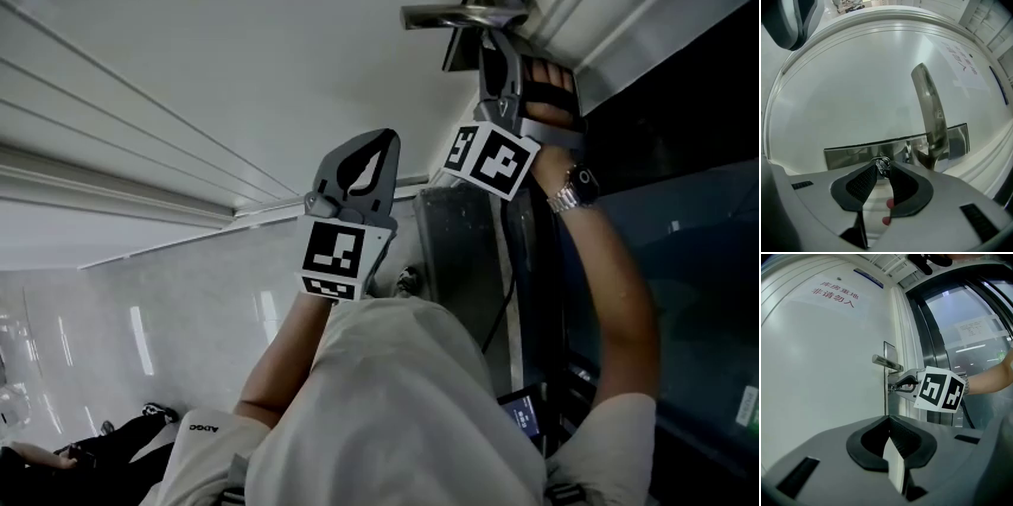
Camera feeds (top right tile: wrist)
Prompt: depth check: point 876,56 beyond the steel lock plate near 858,150?
Options: Yes | No
Response: Yes

Prompt: What is the range offset of point 916,132 behind the handle near 929,113?
Options: 19.2 centimeters | 10.6 centimeters | 3.3 centimeters | 5.9 centimeters
Response: 5.9 centimeters

Prompt: Tell me the distance between the handle near 929,113 and the steel lock plate near 858,150.
Options: 19.8 centimeters | 12.4 centimeters | 7.8 centimeters
Response: 12.4 centimeters

